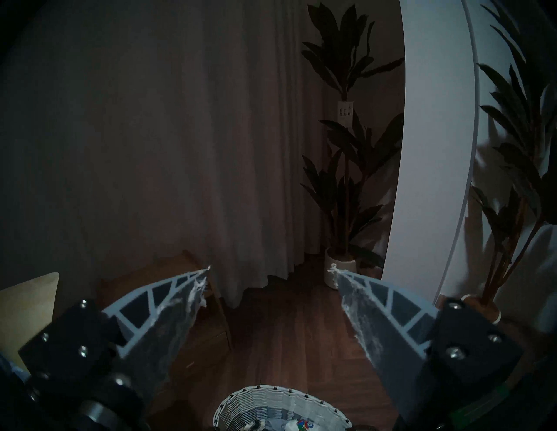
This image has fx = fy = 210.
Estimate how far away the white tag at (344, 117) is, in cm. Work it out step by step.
True span ~ 11.9 cm
Edge pixels: (344, 126), (345, 101)
Span in the image = sqrt((345 - 344)**2 + (126 - 101)**2) = 25 px
Distance from the camera = focal length * true span / span in the image = 210 * 11.9 / 25 = 100.0 cm
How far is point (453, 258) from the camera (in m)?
1.094
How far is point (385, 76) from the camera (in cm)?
113.5
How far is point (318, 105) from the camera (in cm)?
129.9
